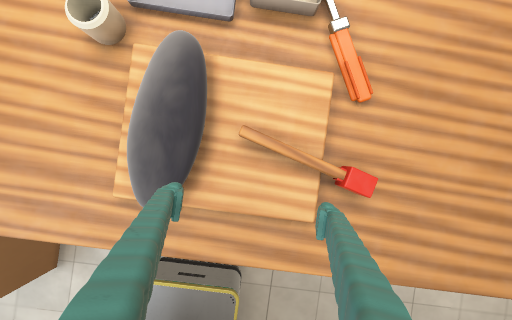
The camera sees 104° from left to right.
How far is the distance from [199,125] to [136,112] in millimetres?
143

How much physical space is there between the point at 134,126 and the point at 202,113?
15.1 centimetres

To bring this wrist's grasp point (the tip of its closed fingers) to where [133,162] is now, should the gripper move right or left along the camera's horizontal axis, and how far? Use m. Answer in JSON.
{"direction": "left", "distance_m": 0.258}

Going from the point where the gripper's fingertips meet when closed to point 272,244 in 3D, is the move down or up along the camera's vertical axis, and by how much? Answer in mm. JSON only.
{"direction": "down", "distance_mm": 147}

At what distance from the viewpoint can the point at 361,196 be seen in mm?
525

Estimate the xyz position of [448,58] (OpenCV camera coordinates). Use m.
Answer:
(0.504, -0.266, 0.529)

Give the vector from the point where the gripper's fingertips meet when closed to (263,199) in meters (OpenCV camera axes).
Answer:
(0.027, 0.026, 0.200)

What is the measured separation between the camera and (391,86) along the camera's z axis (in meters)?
0.526

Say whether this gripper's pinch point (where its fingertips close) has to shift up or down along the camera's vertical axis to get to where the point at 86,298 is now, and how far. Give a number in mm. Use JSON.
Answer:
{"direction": "up", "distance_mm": 24}

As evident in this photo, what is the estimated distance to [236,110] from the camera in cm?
49.2

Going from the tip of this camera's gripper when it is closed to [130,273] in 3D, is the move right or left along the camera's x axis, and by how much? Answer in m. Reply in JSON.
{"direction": "left", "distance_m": 0.044}

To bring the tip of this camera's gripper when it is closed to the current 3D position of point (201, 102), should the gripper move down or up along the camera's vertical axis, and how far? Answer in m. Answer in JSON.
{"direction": "up", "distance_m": 0.193}

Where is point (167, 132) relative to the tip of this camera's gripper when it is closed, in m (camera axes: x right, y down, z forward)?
(-0.175, -0.127, 0.124)

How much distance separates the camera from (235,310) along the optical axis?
959mm

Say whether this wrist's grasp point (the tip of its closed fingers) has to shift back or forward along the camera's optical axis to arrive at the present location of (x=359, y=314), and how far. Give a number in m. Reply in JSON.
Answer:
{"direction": "back", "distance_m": 0.211}

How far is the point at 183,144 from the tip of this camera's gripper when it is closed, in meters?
0.218

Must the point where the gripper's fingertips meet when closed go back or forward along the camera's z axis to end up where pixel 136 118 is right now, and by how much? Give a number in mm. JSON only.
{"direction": "forward", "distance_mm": 143}

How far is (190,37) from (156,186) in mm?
333

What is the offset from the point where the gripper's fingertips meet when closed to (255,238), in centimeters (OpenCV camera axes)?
(0.7, 13.1, 22.4)

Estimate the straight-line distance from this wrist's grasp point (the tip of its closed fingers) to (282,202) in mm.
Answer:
217
